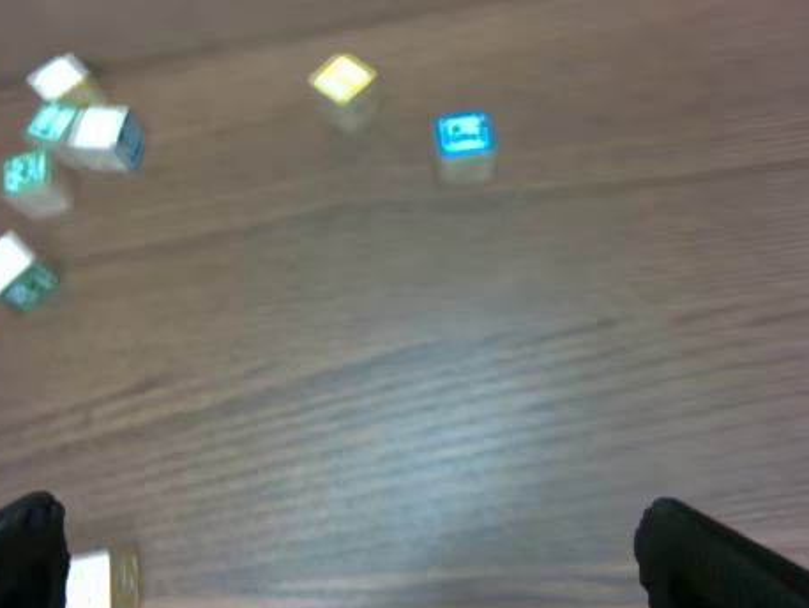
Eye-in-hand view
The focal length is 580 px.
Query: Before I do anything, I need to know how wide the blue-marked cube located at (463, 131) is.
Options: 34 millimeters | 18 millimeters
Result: 34 millimeters
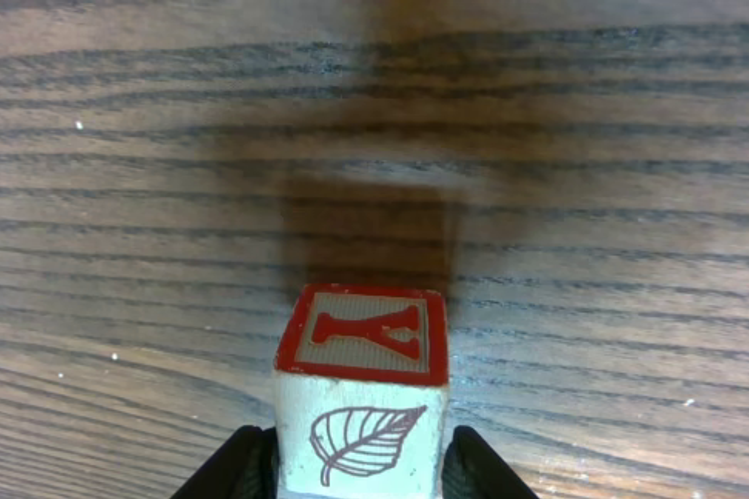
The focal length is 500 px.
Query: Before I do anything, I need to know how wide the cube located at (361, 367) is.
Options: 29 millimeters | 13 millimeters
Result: 29 millimeters
